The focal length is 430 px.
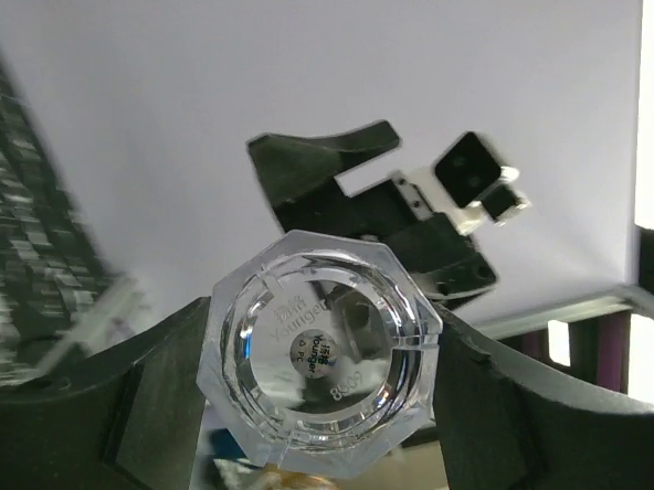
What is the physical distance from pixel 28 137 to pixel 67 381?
0.69m

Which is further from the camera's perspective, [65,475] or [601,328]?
[601,328]

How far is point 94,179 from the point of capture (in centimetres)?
72.3

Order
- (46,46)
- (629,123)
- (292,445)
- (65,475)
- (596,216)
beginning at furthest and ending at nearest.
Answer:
(596,216) → (629,123) → (46,46) → (292,445) → (65,475)

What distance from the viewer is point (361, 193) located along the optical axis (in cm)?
30.7

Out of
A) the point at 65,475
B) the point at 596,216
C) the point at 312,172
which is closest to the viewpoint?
the point at 65,475

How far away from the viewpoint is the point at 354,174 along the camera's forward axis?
751 mm

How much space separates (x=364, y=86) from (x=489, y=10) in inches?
8.72

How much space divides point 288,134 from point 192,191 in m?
0.19

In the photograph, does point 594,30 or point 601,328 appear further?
point 601,328

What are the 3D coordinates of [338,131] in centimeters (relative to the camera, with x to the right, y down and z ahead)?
(1.9, -18.8, 72.1)

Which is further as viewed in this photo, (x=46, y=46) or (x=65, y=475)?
(x=46, y=46)

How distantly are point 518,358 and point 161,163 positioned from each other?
0.73 metres

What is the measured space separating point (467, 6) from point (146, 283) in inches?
28.41

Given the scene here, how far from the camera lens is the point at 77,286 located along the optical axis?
0.64 metres

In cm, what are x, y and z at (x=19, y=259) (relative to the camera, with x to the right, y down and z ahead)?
(-38.7, 1.9, 53.4)

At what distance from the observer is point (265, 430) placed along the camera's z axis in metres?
0.11

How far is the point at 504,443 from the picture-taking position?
3.22 inches

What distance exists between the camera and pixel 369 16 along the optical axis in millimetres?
661

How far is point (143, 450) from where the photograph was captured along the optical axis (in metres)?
0.09

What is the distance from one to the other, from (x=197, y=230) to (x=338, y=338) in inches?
27.49

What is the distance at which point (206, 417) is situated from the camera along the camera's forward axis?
35.58 inches

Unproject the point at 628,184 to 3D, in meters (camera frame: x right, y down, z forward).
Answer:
(0.545, -0.109, 0.776)
